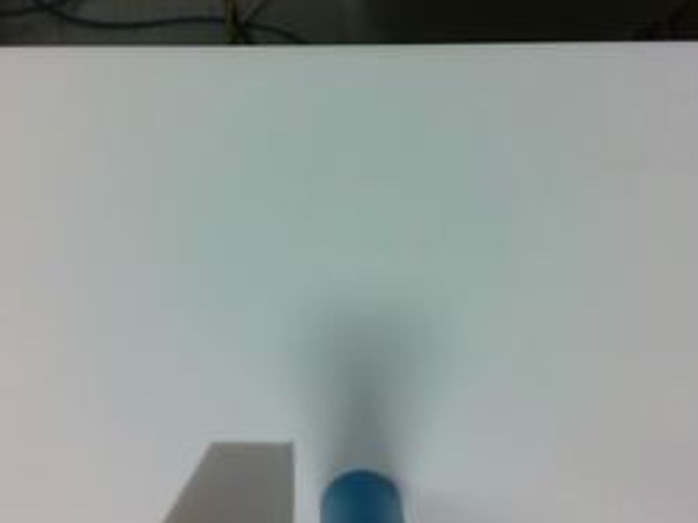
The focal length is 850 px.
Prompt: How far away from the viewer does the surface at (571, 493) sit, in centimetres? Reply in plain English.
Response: The depth is 30.3 cm.

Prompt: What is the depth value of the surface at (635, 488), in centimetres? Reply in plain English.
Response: The surface at (635, 488) sits about 30.3 cm away.

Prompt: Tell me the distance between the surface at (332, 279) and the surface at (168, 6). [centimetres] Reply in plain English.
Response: Just about 105.3 cm.

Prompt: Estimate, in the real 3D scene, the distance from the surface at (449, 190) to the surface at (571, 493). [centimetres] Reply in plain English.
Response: I get 11.4 cm.

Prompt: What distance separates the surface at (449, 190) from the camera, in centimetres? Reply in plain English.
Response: 29.9 cm, roughly.

